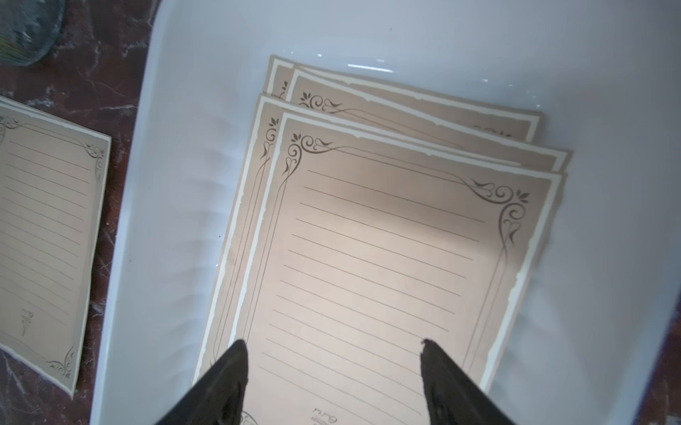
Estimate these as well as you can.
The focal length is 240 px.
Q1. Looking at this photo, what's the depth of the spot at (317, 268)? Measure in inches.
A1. 7.2

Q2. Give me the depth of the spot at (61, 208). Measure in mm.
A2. 246

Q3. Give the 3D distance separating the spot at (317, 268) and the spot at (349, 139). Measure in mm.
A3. 93

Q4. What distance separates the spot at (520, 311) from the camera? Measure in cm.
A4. 15.0

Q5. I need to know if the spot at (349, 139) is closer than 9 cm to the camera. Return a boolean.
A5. false

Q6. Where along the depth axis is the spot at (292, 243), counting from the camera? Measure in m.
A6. 0.187

